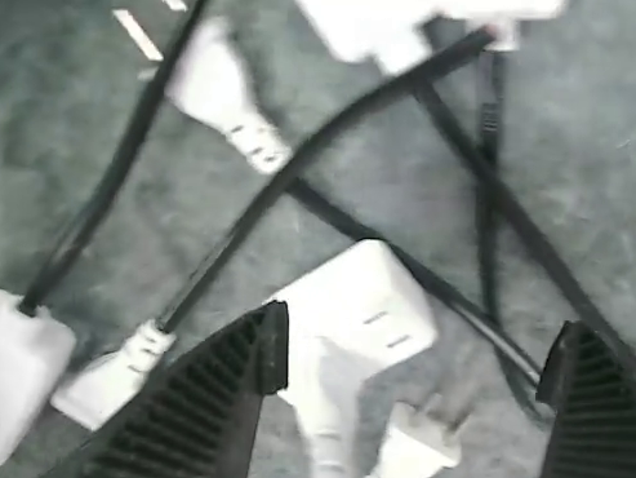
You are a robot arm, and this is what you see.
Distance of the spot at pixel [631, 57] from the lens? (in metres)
0.143

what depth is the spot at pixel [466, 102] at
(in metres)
0.150

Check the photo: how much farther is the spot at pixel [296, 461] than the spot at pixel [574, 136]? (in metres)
0.049

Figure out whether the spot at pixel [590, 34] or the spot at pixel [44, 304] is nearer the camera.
spot at pixel [590, 34]

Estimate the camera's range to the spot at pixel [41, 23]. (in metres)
0.149

